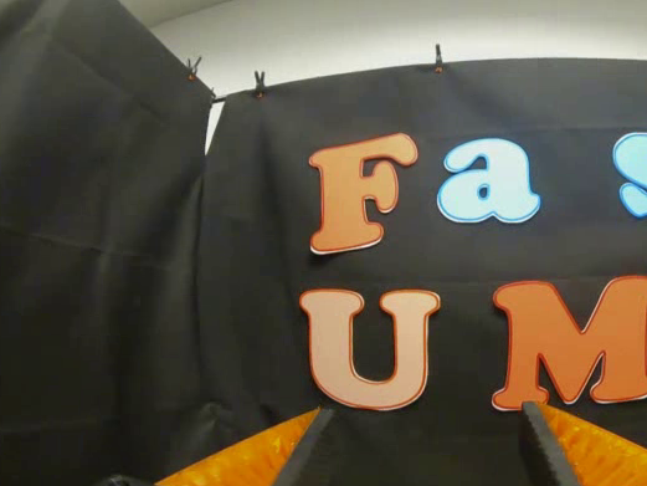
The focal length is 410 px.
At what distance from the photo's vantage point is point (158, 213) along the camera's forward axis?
0.795 meters

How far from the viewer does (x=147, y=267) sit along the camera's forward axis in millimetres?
745

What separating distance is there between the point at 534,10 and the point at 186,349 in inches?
87.00

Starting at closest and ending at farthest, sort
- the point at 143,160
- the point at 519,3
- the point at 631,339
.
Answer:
the point at 631,339, the point at 143,160, the point at 519,3

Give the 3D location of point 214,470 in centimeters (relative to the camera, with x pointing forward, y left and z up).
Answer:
(10.3, 3.9, -7.9)

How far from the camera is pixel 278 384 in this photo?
0.836 m

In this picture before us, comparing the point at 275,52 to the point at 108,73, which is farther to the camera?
the point at 275,52

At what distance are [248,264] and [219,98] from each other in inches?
23.01

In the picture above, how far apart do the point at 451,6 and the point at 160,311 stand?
6.697ft

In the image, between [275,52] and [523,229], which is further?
[275,52]

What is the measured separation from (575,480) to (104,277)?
2.392 ft

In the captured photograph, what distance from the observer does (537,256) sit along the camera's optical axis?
25.89 inches

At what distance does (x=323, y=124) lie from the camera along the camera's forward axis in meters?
0.920

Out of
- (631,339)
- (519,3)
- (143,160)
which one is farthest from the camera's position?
(519,3)

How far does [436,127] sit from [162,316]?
734 mm

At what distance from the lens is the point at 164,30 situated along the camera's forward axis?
7.536 ft

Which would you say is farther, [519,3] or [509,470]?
[519,3]

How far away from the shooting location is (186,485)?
0.093 metres

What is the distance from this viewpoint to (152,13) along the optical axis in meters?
2.238

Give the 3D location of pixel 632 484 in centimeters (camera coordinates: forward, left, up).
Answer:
(6.2, -7.5, -7.6)

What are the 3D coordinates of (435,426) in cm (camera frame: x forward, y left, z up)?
(69.1, -20.0, -41.9)

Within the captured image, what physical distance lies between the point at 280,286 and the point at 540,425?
0.779 m

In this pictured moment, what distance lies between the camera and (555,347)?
614 millimetres
